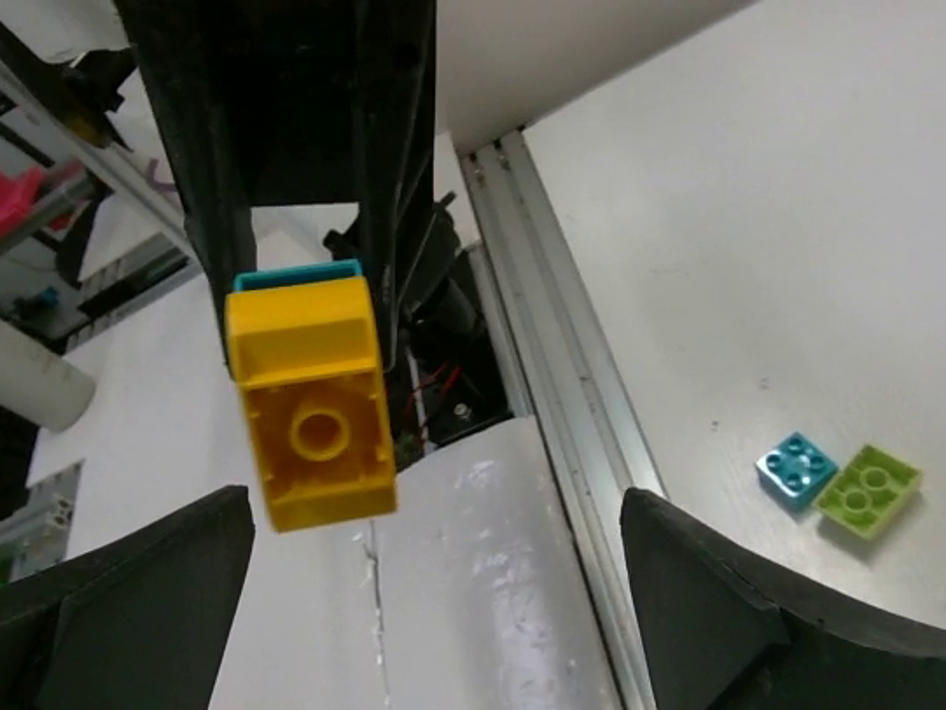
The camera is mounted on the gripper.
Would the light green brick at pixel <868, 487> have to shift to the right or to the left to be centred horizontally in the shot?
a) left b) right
a
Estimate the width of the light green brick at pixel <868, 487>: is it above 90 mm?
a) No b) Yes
a
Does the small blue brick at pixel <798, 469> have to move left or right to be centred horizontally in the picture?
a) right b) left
b
